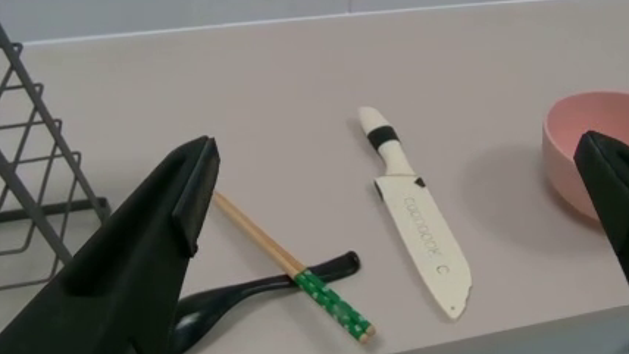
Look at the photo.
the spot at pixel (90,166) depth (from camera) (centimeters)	52
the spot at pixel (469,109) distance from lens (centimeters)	55
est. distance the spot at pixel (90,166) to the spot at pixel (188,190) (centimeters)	45
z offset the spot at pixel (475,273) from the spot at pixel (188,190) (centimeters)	26
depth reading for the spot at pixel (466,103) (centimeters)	56
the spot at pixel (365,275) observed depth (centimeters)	38
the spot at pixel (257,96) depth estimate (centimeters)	61
